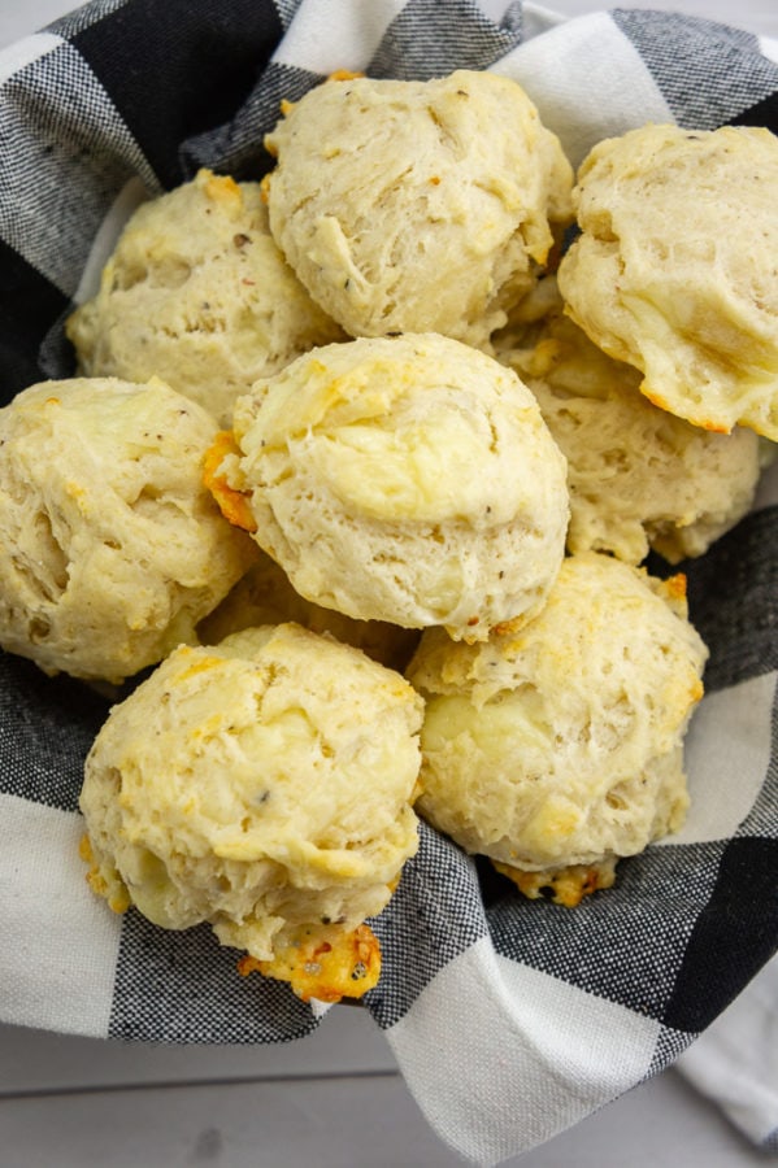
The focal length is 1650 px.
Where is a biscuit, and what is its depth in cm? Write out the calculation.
Position in the image: (257, 794)
Opposite edges: (91, 877), (421, 711)
Apparent size = √((421 - 91)² + (877 - 711)²) = 369 px
Actual size ≈ 6.5 cm
Depth = focal length · actual size / apparent size = 1650 · 6.5 / 369 = 29.1 cm
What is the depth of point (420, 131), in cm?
31.7
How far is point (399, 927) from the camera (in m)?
0.325
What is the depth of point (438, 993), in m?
0.317
